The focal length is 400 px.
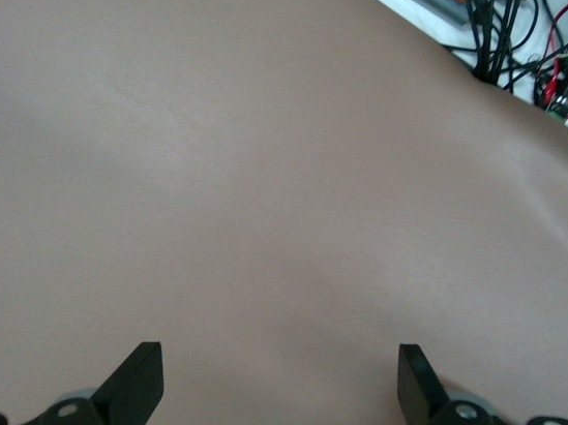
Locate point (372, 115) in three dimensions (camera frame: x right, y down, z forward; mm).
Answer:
(109, -119, 487)

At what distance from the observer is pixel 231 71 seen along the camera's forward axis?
1.571ft

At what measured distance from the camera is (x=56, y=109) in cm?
47.0

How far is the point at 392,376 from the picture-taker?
494 millimetres

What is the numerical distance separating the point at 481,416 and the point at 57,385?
511 millimetres

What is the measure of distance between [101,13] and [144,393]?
471mm

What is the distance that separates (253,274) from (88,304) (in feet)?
0.64

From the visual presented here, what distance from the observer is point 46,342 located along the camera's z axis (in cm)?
47.4

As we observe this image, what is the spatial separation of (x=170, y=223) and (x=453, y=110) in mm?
374

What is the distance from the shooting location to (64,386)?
476 millimetres

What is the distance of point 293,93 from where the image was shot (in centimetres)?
48.2

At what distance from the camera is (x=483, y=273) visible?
1.630 feet

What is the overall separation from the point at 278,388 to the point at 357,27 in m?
0.45

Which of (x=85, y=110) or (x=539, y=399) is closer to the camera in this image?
(x=85, y=110)

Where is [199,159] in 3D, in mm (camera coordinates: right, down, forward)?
(-99, -62, 479)

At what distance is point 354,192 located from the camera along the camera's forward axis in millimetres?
488

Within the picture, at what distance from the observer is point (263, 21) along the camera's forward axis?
1.573 ft

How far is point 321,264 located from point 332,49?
10.30 inches

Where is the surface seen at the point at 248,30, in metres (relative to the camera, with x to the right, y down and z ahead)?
(-0.041, -0.217, 0.479)
